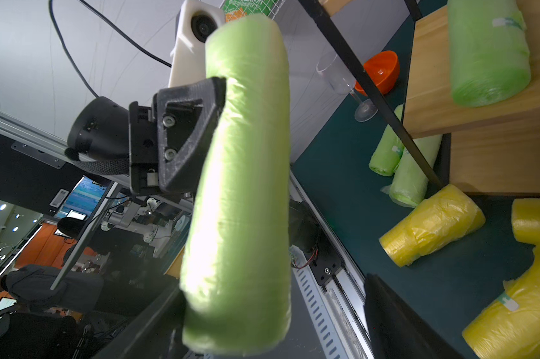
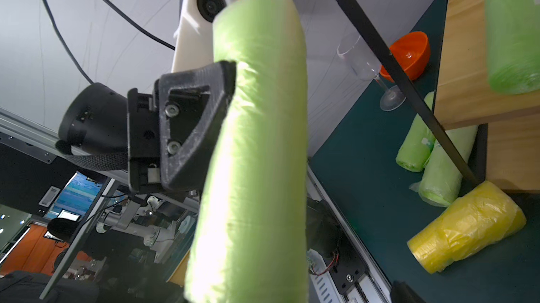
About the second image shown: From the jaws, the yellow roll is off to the right as seen in the photo.
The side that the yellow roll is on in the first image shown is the right.
